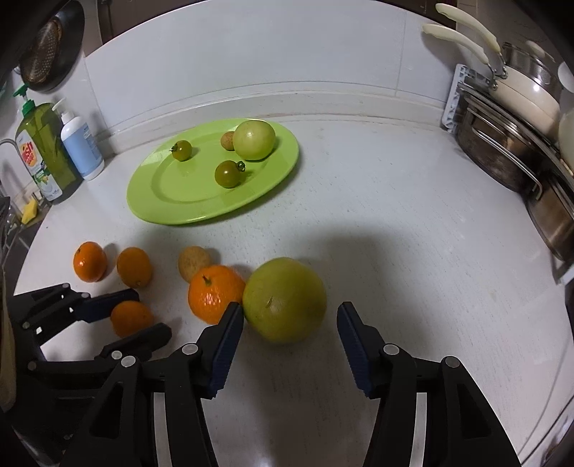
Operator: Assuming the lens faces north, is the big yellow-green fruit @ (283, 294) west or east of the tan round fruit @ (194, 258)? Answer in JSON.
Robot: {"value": "east"}
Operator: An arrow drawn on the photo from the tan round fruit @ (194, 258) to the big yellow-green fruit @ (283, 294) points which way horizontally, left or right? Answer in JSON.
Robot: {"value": "right"}
